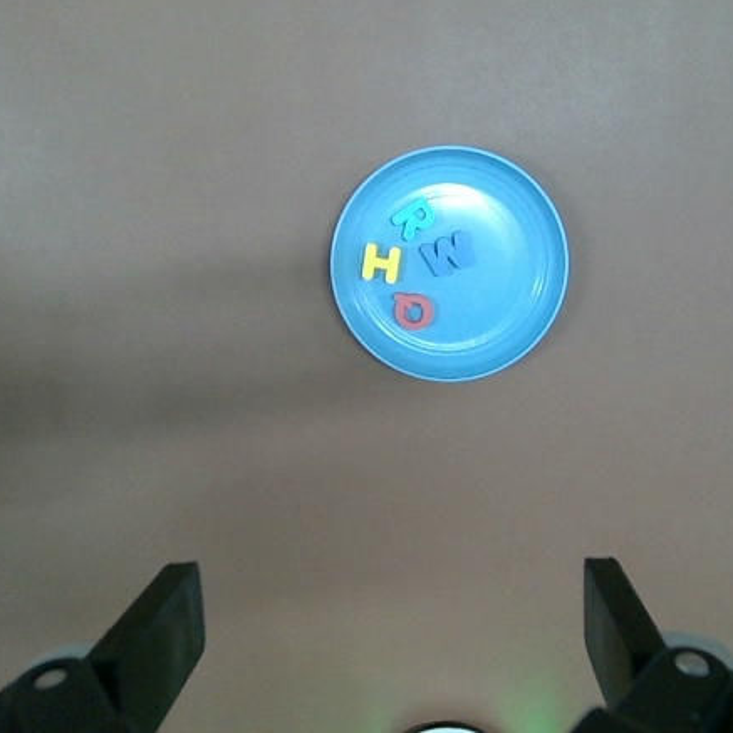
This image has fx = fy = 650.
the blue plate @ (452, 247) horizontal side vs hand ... right
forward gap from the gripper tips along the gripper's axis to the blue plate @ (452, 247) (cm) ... 40
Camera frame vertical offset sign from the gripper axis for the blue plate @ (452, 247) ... up
